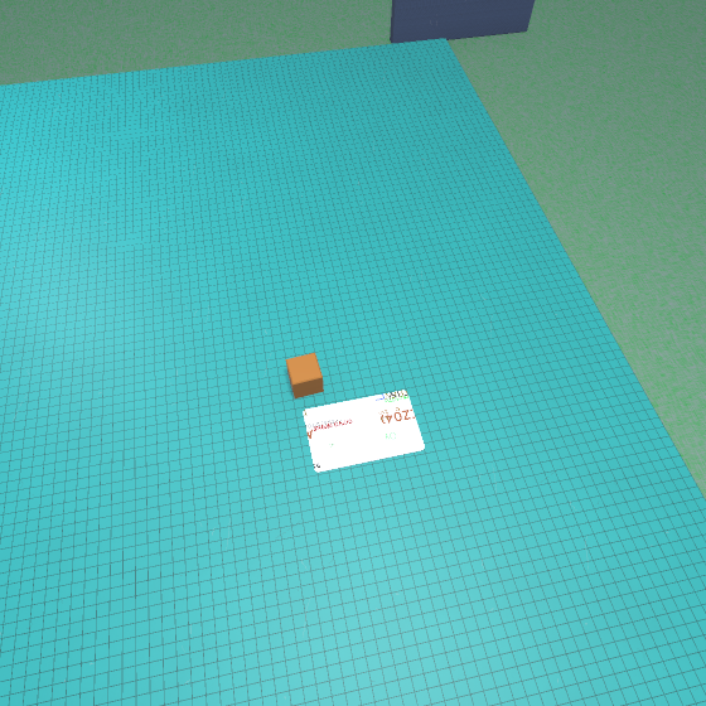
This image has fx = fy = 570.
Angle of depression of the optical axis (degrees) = 57
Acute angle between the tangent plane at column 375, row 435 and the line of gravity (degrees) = 90
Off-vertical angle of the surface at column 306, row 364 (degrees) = 90
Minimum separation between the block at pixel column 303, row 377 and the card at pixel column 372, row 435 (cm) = 1.1
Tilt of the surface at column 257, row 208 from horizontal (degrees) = 0
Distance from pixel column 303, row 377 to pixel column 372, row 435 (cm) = 7.0
